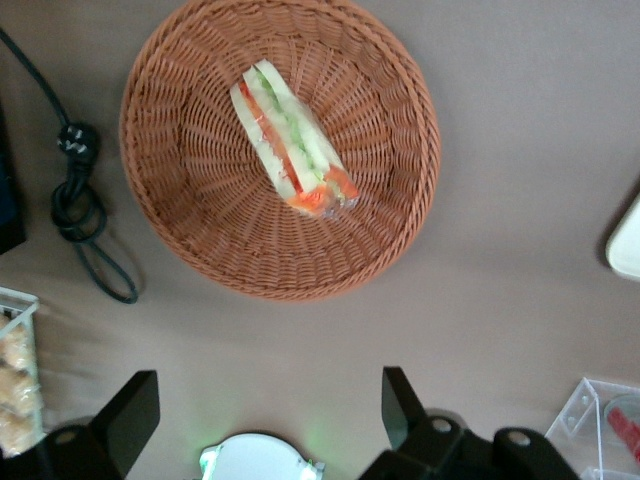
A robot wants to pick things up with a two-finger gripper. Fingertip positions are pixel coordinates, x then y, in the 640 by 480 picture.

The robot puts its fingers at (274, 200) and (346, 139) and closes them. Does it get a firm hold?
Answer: Yes

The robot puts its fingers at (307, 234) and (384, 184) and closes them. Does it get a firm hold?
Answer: No

